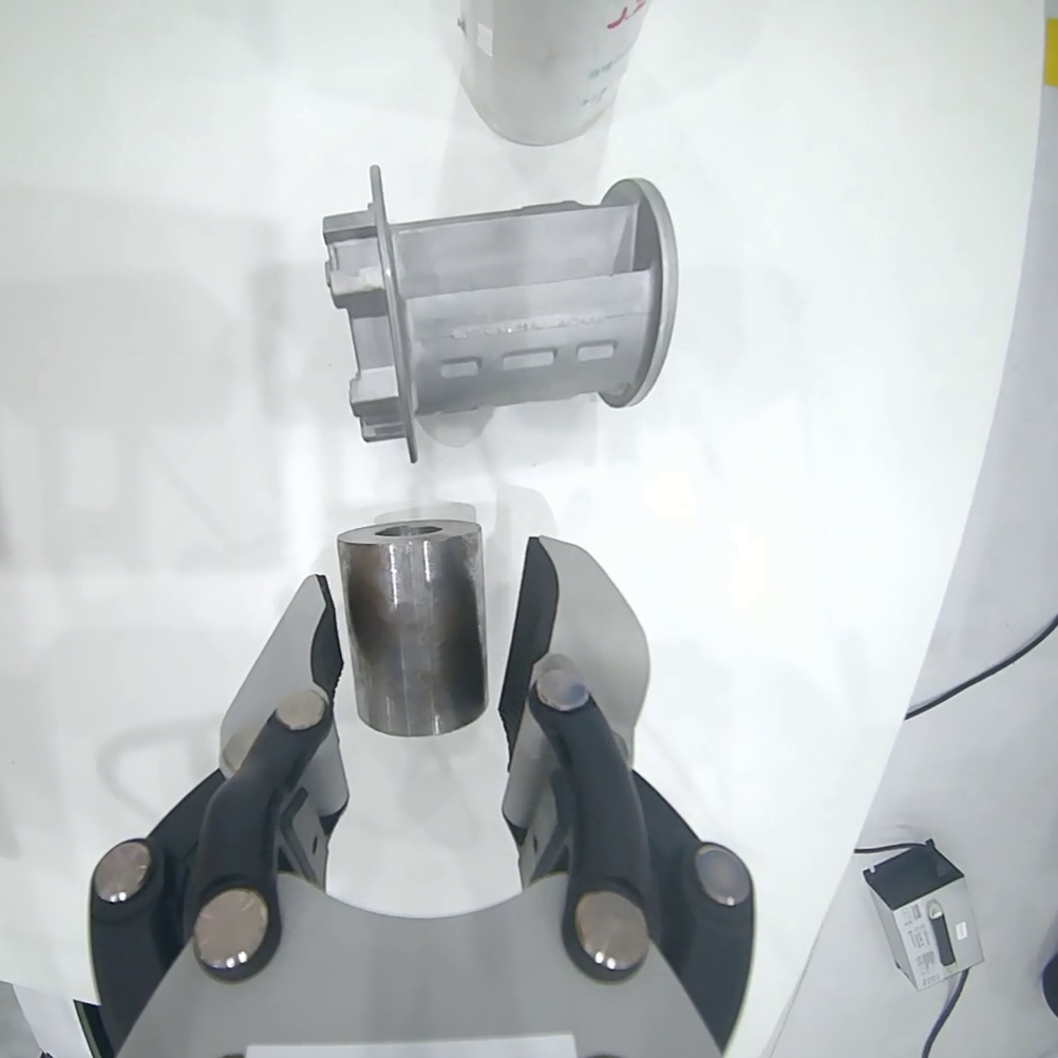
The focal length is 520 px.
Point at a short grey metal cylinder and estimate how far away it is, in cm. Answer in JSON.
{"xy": [411, 579], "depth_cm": 10.7}
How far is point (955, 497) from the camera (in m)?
0.14
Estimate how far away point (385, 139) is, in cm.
13.3
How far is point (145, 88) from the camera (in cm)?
13.1
